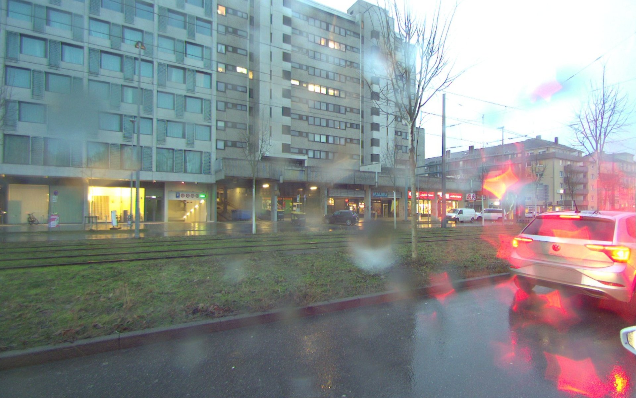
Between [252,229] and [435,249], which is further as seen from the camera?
[252,229]

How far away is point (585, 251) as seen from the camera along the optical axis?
472 cm

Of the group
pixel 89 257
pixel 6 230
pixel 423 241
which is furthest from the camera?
pixel 6 230

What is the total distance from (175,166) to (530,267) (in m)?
34.7

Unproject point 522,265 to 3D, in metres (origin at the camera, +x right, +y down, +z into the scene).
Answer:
(3.31, 1.01, 5.35)

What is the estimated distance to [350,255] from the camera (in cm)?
868

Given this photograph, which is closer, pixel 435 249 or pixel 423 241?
pixel 435 249

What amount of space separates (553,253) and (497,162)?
31.4m

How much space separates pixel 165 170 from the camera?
110 feet

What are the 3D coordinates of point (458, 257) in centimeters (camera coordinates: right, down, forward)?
(346, 136, 818)

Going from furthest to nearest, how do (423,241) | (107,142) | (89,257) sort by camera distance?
1. (107,142)
2. (423,241)
3. (89,257)

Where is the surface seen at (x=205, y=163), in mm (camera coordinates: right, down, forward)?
(-12590, -4017, 35847)

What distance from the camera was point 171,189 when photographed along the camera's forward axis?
36311 millimetres

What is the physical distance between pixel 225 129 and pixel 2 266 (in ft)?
145

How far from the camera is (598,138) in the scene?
12587 millimetres

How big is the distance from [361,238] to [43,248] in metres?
10.4

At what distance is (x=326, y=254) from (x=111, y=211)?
1006 inches

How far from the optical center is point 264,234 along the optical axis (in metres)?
14.6

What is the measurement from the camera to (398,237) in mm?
13598

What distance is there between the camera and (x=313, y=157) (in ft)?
184

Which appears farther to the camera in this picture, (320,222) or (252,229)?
(320,222)

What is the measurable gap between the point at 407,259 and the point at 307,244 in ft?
14.4

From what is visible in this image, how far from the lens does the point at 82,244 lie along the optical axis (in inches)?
411
